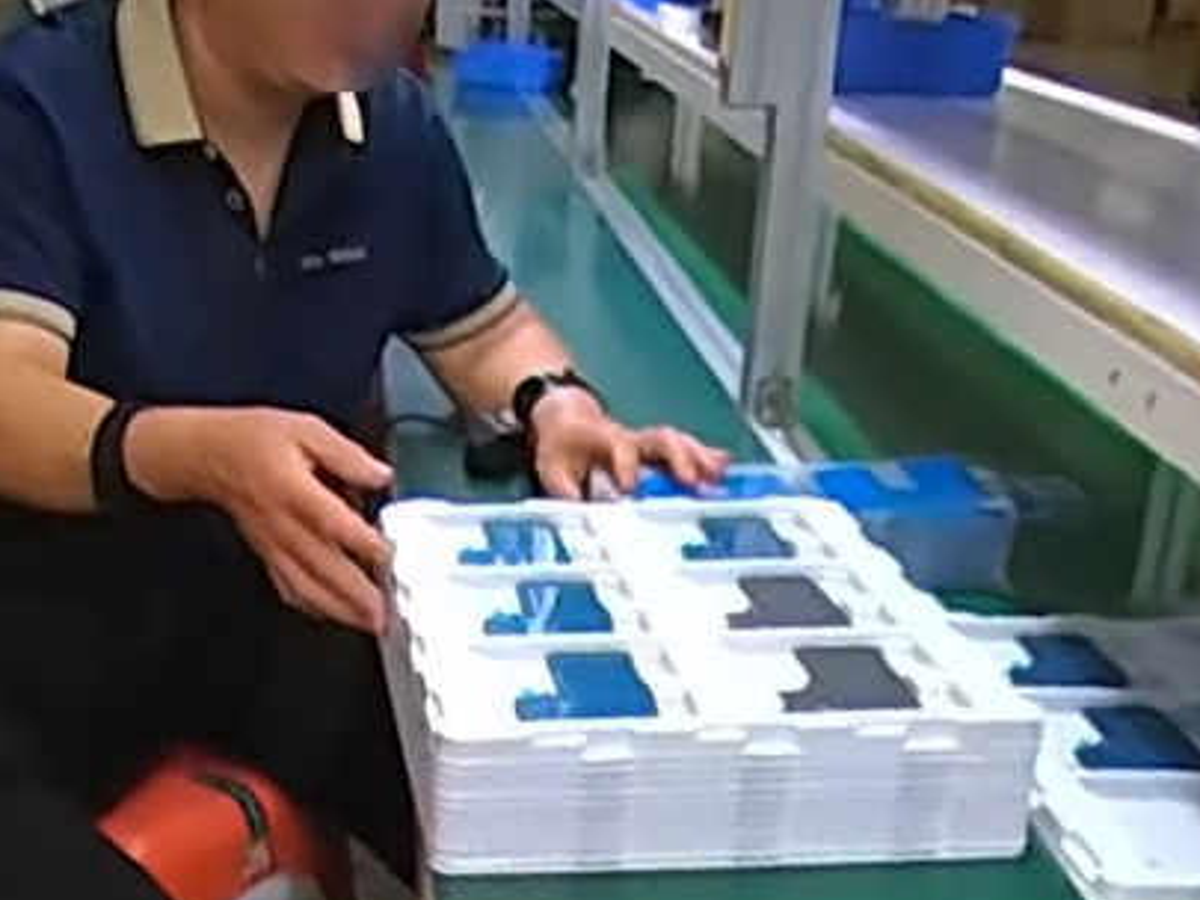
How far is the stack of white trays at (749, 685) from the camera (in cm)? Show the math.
Endpoints: (395, 722), (1041, 714)
Actual size ≈ 34.3 cm
Size in the image = √((1041 - 395)² + (722 - 714)²) = 646 px
Focal length ≈ 1850 px
Depth = focal length × actual size / size in the image = 1850 × 34.3 / 646 = 98.2 cm
